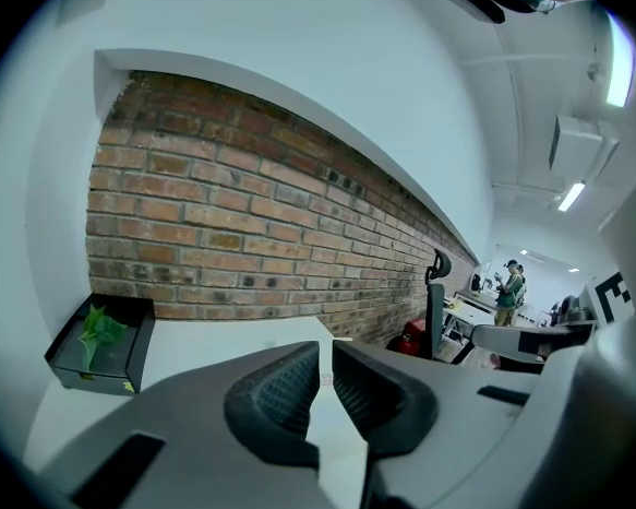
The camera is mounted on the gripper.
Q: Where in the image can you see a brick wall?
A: column 250, row 234
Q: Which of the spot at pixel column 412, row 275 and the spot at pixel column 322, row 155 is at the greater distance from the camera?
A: The spot at pixel column 412, row 275.
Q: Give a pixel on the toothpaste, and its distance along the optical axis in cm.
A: Not visible.
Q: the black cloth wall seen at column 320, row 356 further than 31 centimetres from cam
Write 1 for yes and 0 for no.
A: Not in the image.
